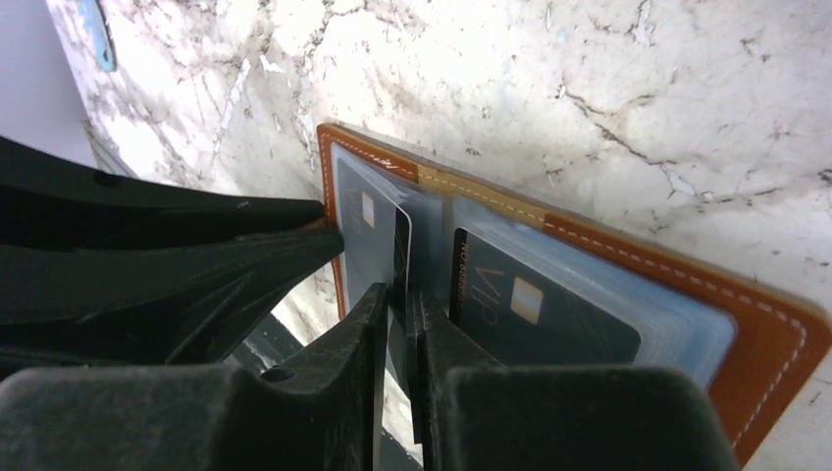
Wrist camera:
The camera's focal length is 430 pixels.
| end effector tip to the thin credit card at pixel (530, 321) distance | 54 mm |
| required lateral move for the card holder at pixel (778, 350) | right |
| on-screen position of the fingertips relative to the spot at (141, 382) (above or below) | above |
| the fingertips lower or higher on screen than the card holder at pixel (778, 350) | higher |
